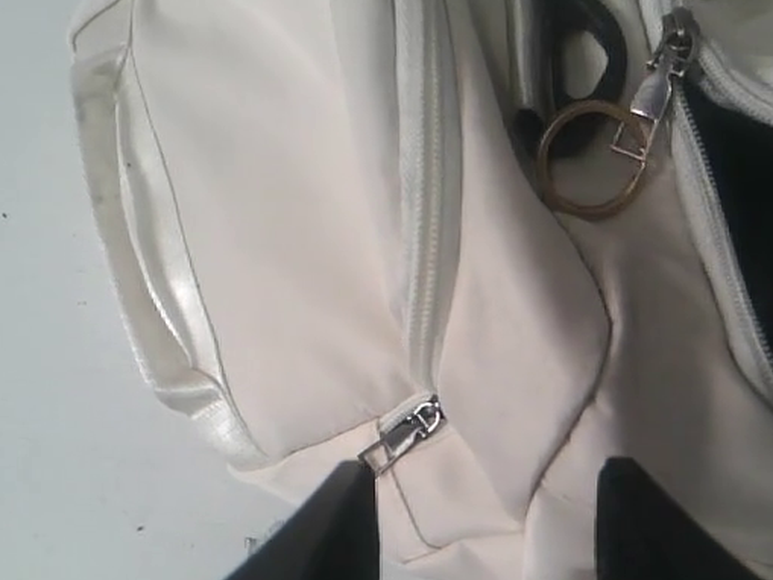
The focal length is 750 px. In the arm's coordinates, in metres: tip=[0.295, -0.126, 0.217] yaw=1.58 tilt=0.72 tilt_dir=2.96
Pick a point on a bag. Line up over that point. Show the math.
Bag: pixel (351, 280)
Going straight down, the gripper lands at: (408, 550)
Error right in the picture ≈ -0.024 m
Error up in the picture ≈ 0.090 m
Picture right, in the arm's axes = (cos(yaw), sin(yaw)) = (cos(1.58), sin(1.58)) = (-0.009, 1.000)
Picture up, in the arm's axes = (-sin(yaw), cos(yaw)) = (-1.000, -0.009)
Move = error right · picture right + error up · picture up = -0.024 · (-0.009, 1.000) + 0.090 · (-1.000, -0.009) = (-0.090, -0.025) m
New position = tip + move = (0.295, -0.126) + (-0.090, -0.025) = (0.205, -0.151) m
Length of the move = √((-0.090)² + (-0.025)²) = 0.093 m
Already lined up (within 0.02 m)? 0.093 ≥ 0.02, so no
